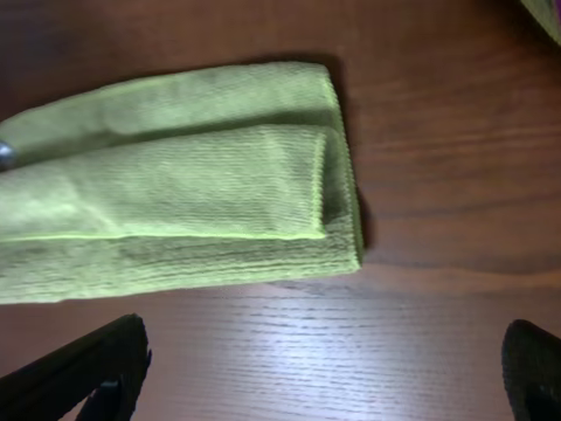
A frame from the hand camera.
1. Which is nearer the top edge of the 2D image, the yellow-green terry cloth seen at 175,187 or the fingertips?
The yellow-green terry cloth seen at 175,187
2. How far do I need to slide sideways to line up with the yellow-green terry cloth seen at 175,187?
Left: 84 millimetres
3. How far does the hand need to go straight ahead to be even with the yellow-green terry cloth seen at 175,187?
About 130 millimetres
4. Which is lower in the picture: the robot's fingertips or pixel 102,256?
The robot's fingertips
